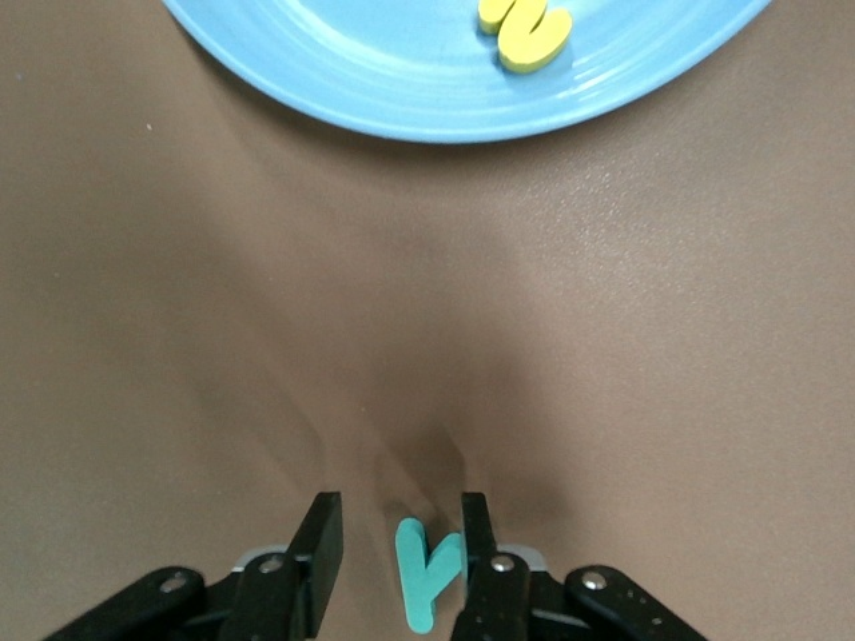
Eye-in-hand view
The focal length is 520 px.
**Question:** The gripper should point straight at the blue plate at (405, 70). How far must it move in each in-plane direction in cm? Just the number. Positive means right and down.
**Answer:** [+0.3, -13.7]

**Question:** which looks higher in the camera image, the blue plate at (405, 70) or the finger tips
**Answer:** the blue plate at (405, 70)

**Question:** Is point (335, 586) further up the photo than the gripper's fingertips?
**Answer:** no

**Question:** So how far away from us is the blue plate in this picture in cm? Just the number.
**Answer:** 14.8

